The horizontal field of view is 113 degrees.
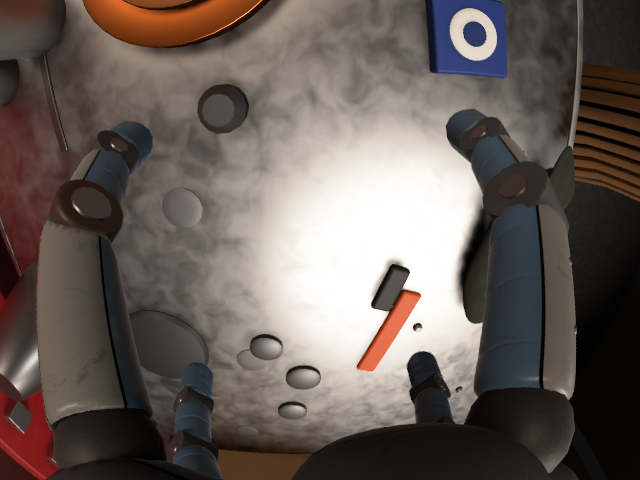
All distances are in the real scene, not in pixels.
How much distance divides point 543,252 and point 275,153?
497 millimetres

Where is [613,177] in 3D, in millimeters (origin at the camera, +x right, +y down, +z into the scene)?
(822, -175, 632)

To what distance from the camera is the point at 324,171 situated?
540 mm

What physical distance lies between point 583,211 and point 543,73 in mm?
1703

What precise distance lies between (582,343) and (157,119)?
3537 mm

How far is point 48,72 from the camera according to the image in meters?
0.394

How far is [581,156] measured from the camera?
2.388 feet

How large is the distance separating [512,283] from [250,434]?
1.093 metres

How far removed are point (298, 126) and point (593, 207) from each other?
213.2 centimetres

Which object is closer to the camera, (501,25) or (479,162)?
(479,162)

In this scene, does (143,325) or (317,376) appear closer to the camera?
(143,325)

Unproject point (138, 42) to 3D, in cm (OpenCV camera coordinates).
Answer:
(-28.0, -30.5, 38.1)

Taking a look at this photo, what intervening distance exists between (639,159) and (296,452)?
1.376m

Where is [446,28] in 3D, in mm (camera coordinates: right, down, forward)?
(197, -329, 403)

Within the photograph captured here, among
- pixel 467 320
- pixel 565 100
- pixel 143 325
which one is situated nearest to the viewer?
pixel 565 100

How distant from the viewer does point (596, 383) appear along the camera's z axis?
90.29 inches

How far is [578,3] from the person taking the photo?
0.385 meters

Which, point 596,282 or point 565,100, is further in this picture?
point 596,282

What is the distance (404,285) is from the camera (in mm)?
665

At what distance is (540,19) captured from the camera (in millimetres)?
412

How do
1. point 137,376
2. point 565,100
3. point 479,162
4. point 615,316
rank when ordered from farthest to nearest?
point 615,316 > point 565,100 > point 479,162 > point 137,376

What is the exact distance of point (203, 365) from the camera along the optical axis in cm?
20.0

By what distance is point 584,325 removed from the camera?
7.049ft
